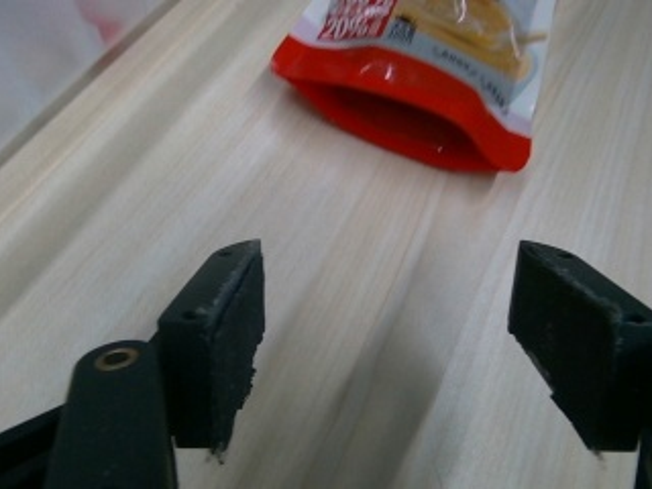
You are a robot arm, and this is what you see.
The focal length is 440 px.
- How far off is pixel [628, 104] from whoever took this picture? Roughly is fine. Tell me briefly.
- Estimated at 7 inches.
- How far from the camera would you say pixel [15, 247] is? Roughly is fine. Answer in a sentence.
- I'd say 5 inches.
- which is nearer, pixel [581, 111] or pixel [178, 247]
Answer in a sentence.
- Pixel [178, 247] is closer to the camera.
- Estimate the real-world distance between pixel [581, 111] and pixel [174, 231]. Roughly is fine. Tell me briefly.
- 6 inches
- What is the distance between the camera and pixel [174, 231]? Roughly is fine. Answer in a sentence.
- It's roughly 5 inches from the lens.
- Pixel [15, 247] to pixel [461, 455], how far? Roughly is fine. Tell me briefly.
- Straight line: 5 inches.
- At what distance from the camera does pixel [406, 227] appear? Roughly is fine. Tell me briefly.
- Approximately 6 inches.
